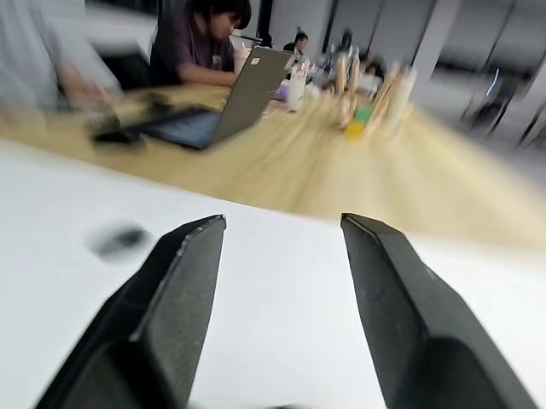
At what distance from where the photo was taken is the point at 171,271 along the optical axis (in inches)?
2.38

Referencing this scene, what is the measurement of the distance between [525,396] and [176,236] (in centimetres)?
8.0

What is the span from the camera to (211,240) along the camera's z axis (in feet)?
0.283

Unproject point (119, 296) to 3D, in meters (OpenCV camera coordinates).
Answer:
(-0.034, 0.017, 0.057)

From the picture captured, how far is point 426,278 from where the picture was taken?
0.198ft

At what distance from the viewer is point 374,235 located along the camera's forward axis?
0.241ft

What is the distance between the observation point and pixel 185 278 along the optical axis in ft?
0.216

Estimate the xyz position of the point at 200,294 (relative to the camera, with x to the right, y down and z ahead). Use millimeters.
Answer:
(-22, 23, 76)

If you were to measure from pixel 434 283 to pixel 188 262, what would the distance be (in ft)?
0.197

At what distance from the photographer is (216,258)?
0.093 meters

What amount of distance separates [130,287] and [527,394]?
0.077 m

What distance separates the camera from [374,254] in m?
0.071

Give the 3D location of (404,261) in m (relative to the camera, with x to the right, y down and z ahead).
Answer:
(0.032, 0.011, 0.064)

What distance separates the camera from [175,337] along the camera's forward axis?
0.060m

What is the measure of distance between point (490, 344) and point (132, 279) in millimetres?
76

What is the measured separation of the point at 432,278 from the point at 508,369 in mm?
21

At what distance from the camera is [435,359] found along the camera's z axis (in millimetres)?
53
